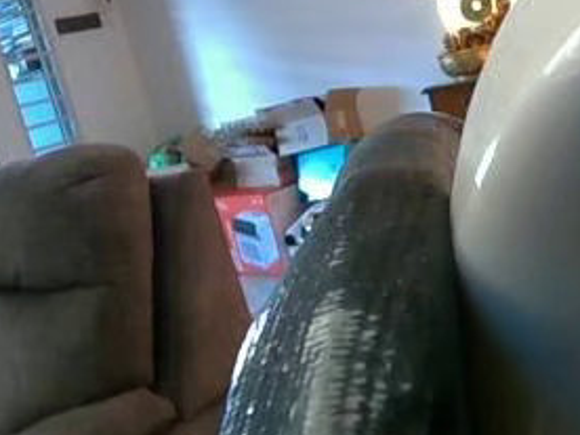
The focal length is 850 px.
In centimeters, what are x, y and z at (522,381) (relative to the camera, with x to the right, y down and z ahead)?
(1.8, 1.3, 6.7)

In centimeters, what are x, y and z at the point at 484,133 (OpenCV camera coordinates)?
(1.4, -0.6, 6.1)

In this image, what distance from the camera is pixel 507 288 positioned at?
0.06 meters

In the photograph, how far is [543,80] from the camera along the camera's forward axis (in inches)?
2.17

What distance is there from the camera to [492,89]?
6.2cm

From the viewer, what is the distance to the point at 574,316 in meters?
0.06

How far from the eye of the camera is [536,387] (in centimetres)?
6.6

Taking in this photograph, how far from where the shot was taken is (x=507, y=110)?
0.06 meters

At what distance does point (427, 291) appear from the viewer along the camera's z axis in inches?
2.54

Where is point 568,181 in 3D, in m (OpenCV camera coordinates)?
(0.019, -0.002, 0.056)

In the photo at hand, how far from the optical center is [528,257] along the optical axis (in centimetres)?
6.0

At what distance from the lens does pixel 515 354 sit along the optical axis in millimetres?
65
